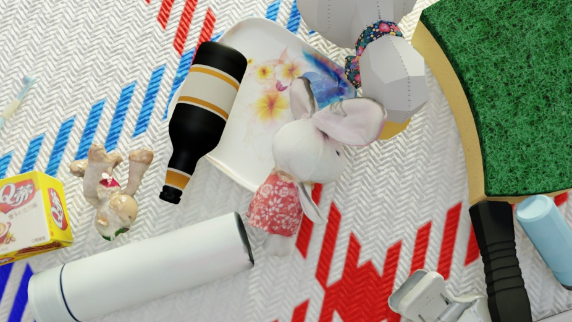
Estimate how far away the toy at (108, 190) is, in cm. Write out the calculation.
Edges: (103, 146), (103, 237)
True size ≈ 10.1 cm
Apparent size = 237 - 146 = 91 px
Focal length ≈ 570 px
Depth = focal length · true size / apparent size = 570 · 10.1 / 91 = 63.3 cm
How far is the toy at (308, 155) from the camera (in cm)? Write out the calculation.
Edges: (338, 101), (284, 256)
True size ≈ 17.3 cm
Apparent size = √((338 - 284)² + (256 - 101)²) = 164 px
Depth = focal length · true size / apparent size = 570 · 17.3 / 164 = 60.1 cm
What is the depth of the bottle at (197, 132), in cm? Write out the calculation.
Edges: (224, 44), (167, 201)
True size ≈ 18.6 cm
Apparent size = √((224 - 167)² + (201 - 44)²) = 167 px
Depth = focal length · true size / apparent size = 570 · 18.6 / 167 = 63.5 cm
